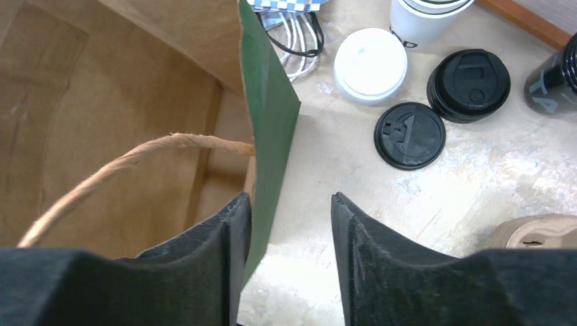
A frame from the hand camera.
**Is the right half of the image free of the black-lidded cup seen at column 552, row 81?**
no

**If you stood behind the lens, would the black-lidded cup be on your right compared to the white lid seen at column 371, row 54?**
yes

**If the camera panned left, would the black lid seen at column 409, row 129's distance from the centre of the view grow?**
yes

